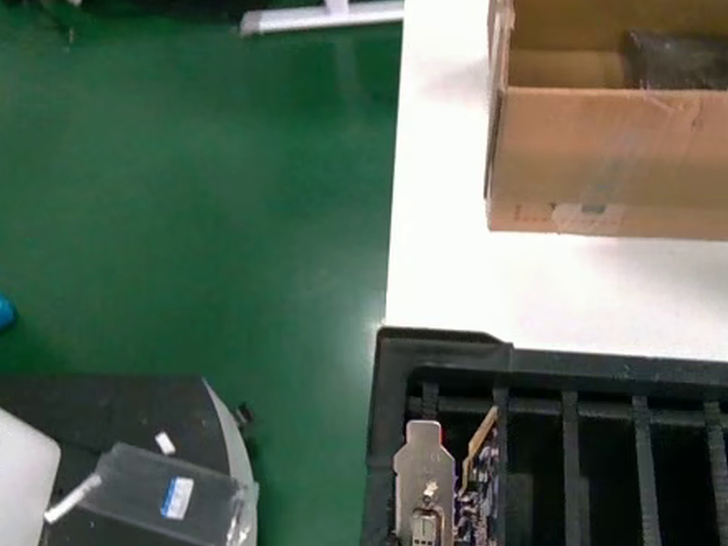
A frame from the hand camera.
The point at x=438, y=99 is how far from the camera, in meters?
0.673 meters
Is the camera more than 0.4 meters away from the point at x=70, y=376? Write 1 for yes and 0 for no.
1
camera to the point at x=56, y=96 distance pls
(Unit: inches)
68.4 inches
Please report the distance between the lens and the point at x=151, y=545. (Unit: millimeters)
867 millimeters
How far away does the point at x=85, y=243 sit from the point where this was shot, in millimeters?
1468 millimeters
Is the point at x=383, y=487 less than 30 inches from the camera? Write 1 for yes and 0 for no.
1
